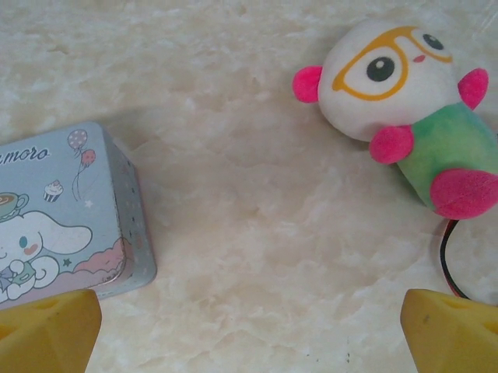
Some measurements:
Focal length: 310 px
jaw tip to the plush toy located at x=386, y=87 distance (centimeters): 22.1
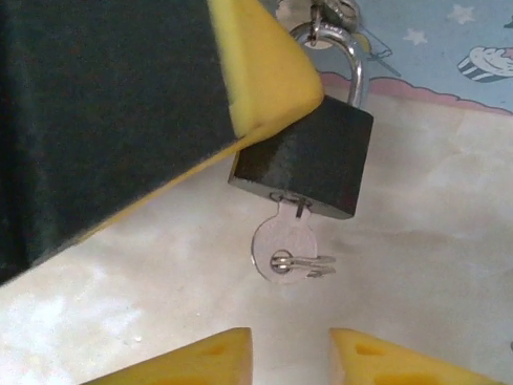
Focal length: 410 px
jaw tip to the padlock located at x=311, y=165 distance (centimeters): 4.3
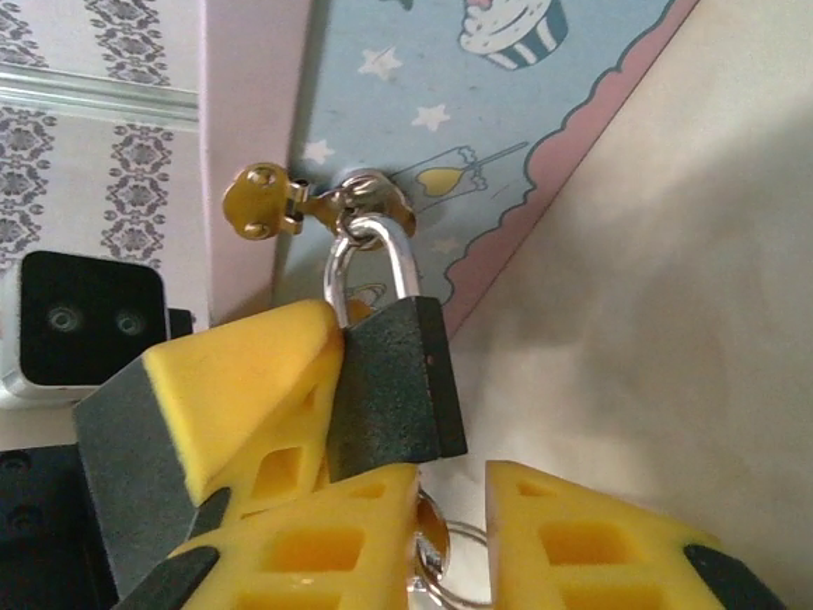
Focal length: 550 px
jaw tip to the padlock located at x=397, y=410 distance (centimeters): 1.6
